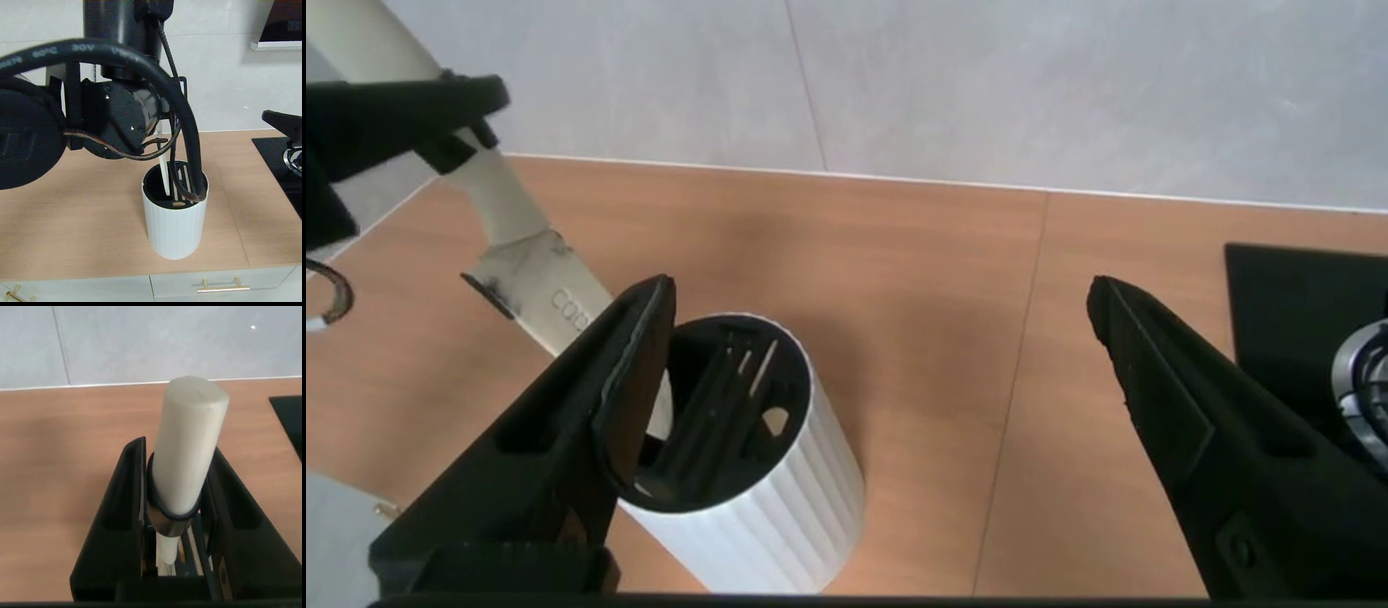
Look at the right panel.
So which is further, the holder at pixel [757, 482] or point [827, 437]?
The more distant is point [827, 437].
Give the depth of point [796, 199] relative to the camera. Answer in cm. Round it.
I'd estimate 85 cm.
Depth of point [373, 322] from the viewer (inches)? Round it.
It's 33 in away.
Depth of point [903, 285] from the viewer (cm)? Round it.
It's roughly 69 cm from the lens.
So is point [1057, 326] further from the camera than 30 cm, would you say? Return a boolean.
True
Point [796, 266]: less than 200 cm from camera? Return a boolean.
True
